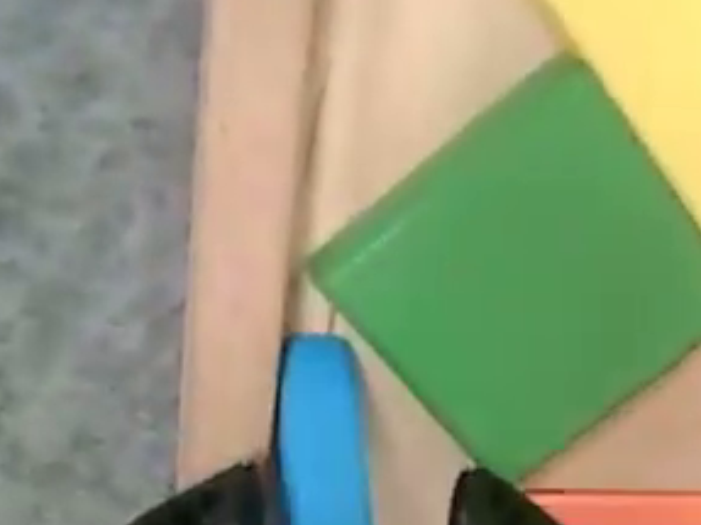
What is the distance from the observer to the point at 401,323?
12.1 cm

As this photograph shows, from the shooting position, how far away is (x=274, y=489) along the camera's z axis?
125 mm

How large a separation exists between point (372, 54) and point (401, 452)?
4.8cm

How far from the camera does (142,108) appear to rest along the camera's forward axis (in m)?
0.12

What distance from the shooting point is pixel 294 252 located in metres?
0.12

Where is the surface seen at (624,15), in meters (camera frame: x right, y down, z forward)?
(0.028, -0.025, 0.114)

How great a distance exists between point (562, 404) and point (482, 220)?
0.03 meters

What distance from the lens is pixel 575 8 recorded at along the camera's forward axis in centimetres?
11.4

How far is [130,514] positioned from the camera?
13.3 centimetres

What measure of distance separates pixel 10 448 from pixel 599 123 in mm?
76

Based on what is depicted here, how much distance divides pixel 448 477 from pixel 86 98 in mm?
62

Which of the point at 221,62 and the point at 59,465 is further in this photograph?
the point at 59,465

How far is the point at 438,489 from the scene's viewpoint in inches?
5.38

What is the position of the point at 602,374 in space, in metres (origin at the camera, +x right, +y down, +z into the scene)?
(0.029, 0.013, 0.126)

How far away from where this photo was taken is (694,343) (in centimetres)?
12.7

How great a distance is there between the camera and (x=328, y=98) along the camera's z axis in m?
0.12

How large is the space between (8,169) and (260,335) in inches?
1.25

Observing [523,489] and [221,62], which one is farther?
[523,489]

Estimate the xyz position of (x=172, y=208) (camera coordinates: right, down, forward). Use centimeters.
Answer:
(-2.0, -0.6, 12.2)
